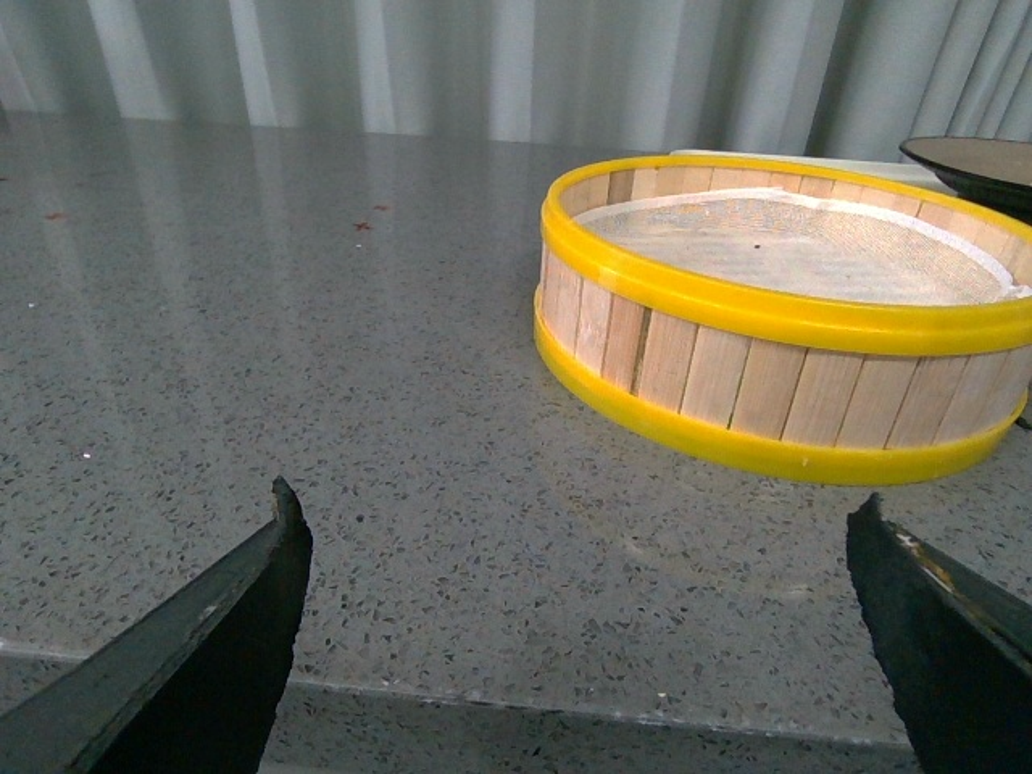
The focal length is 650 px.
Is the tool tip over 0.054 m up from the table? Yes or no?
yes

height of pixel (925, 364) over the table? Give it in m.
Its height is 0.049 m.

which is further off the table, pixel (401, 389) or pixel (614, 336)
Pixel (614, 336) is higher.

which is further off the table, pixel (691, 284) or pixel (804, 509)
It's pixel (691, 284).

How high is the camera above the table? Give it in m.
The camera is at 0.141 m.

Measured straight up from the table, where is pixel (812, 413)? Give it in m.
It's 0.028 m up.

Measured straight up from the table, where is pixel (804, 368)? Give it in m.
Its height is 0.044 m.

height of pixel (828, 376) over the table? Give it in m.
It's 0.042 m up.

